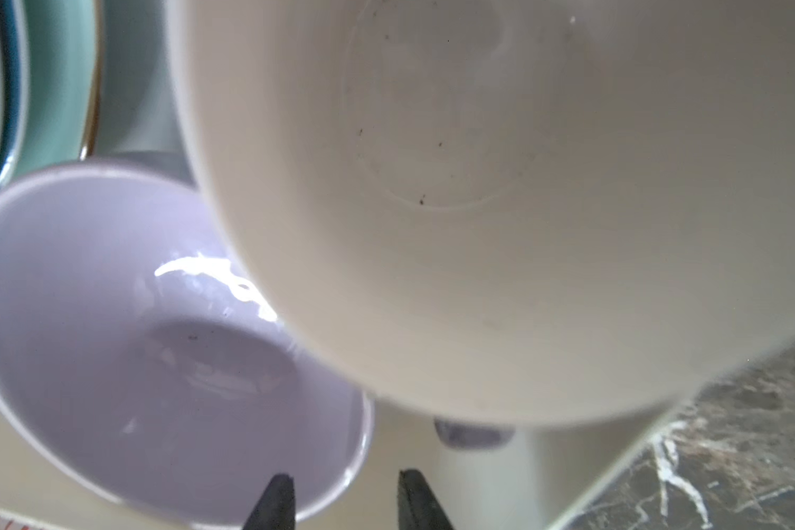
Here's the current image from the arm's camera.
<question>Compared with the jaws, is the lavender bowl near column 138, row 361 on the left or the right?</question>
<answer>left</answer>
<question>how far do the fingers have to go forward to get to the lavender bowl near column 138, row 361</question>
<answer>4.8cm</answer>
